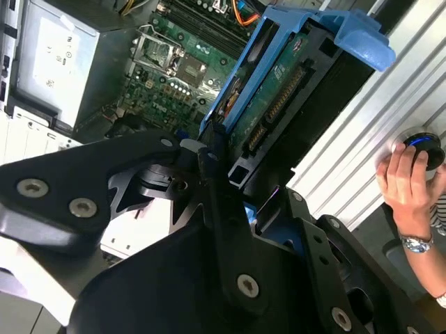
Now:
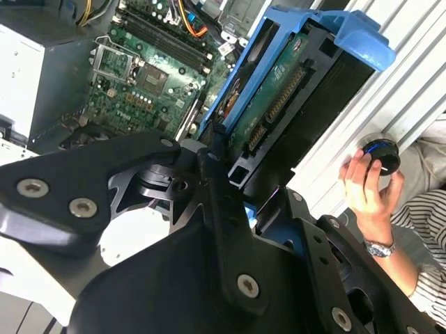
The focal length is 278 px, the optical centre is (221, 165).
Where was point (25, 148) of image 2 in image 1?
[70, 138]
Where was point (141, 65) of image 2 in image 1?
[182, 55]
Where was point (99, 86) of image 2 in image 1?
[137, 77]
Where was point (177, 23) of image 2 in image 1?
[223, 11]
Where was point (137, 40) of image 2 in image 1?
[179, 29]
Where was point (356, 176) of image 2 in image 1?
[400, 169]
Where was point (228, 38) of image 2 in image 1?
hidden
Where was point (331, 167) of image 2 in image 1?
[368, 161]
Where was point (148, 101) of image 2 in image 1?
[187, 93]
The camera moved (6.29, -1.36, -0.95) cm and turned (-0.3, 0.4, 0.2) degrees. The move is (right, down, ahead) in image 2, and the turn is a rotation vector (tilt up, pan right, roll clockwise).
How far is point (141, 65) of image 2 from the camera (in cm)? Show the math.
In image 1: (182, 55)
Lens distortion: small
With the camera's turn undone = (182, 55) rotated by (0.3, -0.4, -0.2) degrees = (180, 53)
Disparity in x = 180 − 141 = 39 px
Pixels from centre = 180 − 221 = -41 px
Depth = (focal length × move right − pixels from centre × move ahead) / disparity = (278 × 6.29 − (-41) × (-0.95)) / 39 = (1748.62 − 38.95) / 39 = 1709.67 / 39 = 43.8 cm
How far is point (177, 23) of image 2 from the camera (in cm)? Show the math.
In image 1: (223, 11)
Lens distortion: small
With the camera's turn undone = (223, 11) rotated by (0.3, -0.4, -0.2) degrees = (221, 9)
Disparity in x = 221 − 177 = 44 px
Pixels from centre = 221 − 221 = 0 px
Depth = (focal length × move right − pixels from centre × move ahead) / disparity = (278 × 6.29 − 0 × (-0.95)) / 44 = (1748.62 − 0) / 44 = 1748.62 / 44 = 39.7 cm
